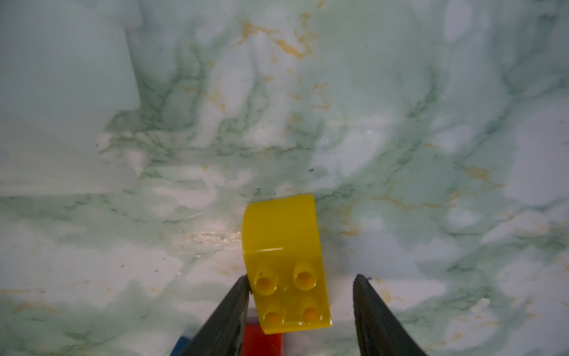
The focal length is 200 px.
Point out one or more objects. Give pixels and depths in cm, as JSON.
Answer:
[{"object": "green marbled counter", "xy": [400, 123], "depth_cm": 8.5}, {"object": "rounded yellow studded plastic brick", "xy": [283, 234], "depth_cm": 7.9}]

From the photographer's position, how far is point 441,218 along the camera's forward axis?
0.313 feet

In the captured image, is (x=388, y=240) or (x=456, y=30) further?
(x=388, y=240)

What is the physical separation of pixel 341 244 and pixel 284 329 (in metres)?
0.042

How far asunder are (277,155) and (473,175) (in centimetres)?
8.8

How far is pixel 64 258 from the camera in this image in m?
0.105

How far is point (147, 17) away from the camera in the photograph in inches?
3.03

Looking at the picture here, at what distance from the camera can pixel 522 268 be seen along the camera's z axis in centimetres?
10.1

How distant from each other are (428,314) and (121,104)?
0.583 feet

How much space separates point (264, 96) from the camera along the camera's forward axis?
0.083 m

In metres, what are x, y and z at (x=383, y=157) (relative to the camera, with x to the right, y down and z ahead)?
(0.037, -0.007, 0.089)

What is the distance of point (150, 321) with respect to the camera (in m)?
0.114

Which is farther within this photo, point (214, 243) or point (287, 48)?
point (214, 243)

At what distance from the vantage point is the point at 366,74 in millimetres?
81

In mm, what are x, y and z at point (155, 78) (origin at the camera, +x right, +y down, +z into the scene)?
(-60, -37, 82)

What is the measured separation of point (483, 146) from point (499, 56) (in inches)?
1.32

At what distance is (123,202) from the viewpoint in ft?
0.316
